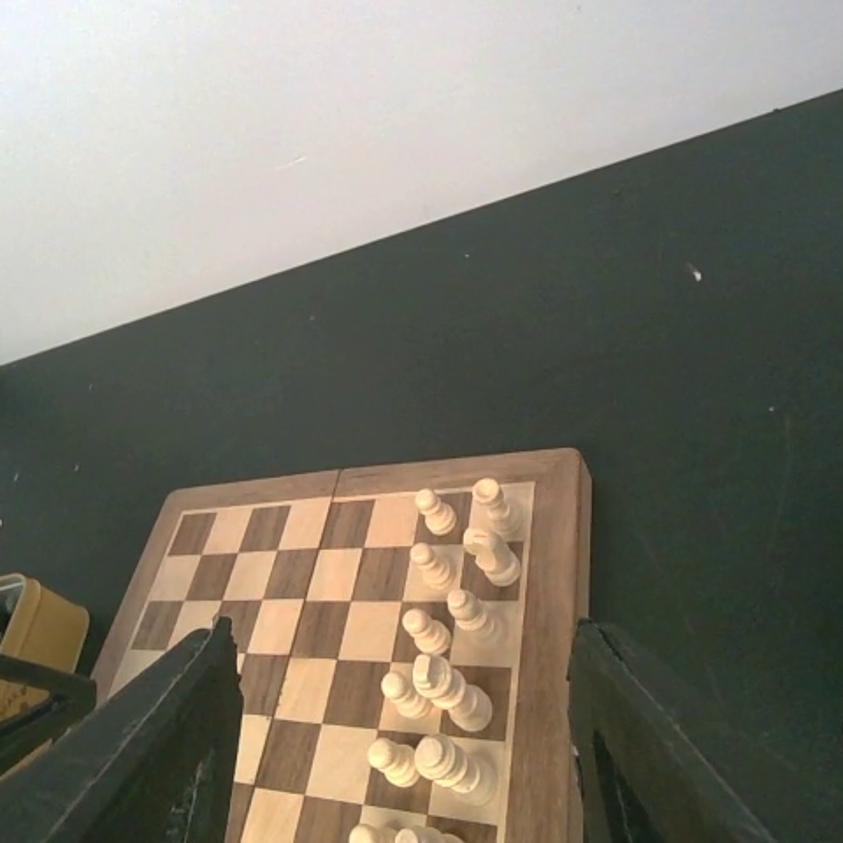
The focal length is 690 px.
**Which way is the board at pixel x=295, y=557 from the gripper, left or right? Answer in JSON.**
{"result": "left"}

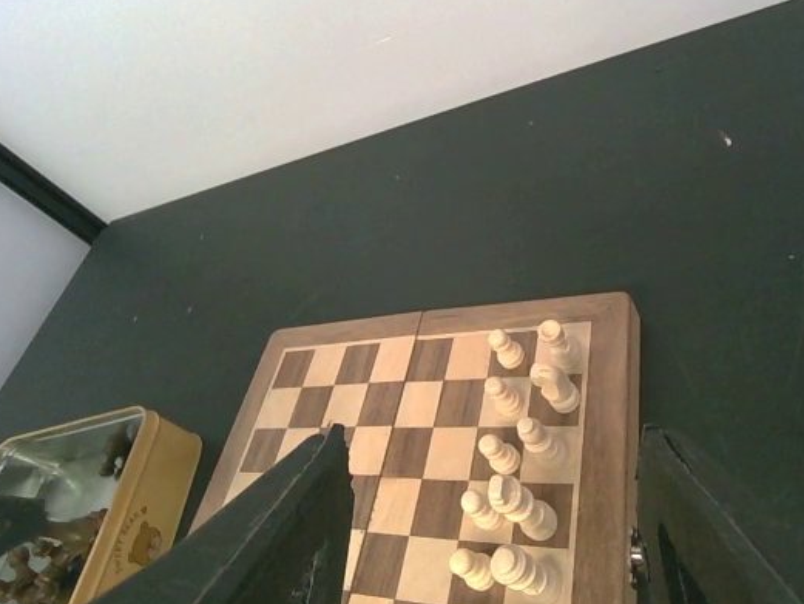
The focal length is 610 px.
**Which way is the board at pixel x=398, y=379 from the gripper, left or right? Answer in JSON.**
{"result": "left"}

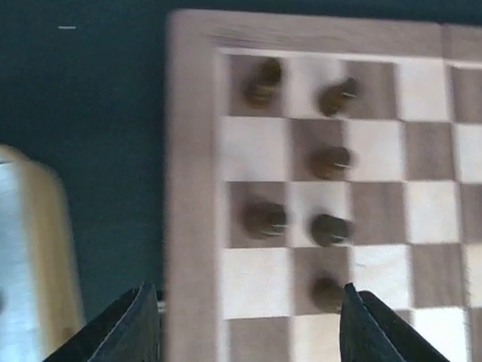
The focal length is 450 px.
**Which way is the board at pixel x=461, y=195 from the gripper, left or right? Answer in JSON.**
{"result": "right"}

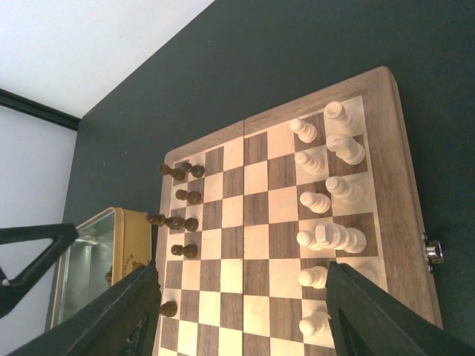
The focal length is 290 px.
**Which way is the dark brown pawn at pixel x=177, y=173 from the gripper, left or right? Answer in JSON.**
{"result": "left"}

